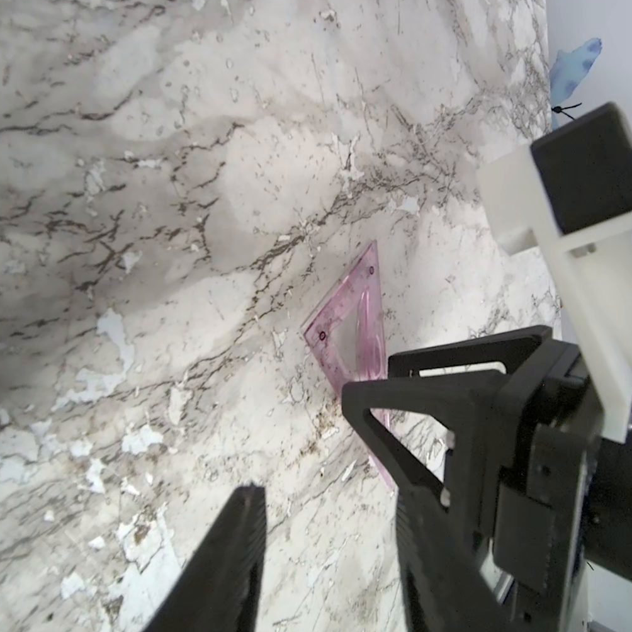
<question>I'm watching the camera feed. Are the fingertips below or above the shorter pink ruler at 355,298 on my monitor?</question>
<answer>below</answer>
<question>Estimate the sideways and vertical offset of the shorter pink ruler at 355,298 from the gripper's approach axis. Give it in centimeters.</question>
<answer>1.4 right, then 2.5 down</answer>
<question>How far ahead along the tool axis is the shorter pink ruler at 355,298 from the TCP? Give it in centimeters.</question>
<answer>12.8</answer>
